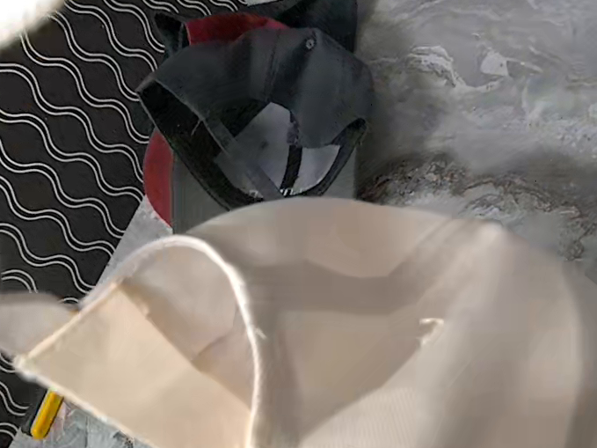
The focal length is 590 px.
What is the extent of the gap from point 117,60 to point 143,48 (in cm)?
4.6

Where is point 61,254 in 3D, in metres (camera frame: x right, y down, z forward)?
(-0.311, 0.038, 0.800)

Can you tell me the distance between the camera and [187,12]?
36.22 inches

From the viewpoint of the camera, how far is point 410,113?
53.4 cm

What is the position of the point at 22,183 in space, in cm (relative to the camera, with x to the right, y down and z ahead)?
(-34.8, -4.8, 77.1)

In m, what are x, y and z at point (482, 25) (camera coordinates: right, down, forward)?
(0.167, -0.167, 0.526)

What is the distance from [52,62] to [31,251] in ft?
0.75

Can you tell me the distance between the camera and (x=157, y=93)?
51.5 centimetres

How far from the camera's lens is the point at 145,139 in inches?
34.57

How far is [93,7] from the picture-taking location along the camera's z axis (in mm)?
822

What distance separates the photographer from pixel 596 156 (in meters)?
0.39

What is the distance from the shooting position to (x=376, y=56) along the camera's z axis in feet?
2.00

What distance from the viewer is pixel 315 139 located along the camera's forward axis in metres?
0.54

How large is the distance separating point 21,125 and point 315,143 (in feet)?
1.41

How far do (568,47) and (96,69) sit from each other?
61.7cm

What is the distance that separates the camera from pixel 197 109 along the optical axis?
501 mm

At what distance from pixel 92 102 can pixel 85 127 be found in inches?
1.32

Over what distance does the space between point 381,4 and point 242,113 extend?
22.9 centimetres
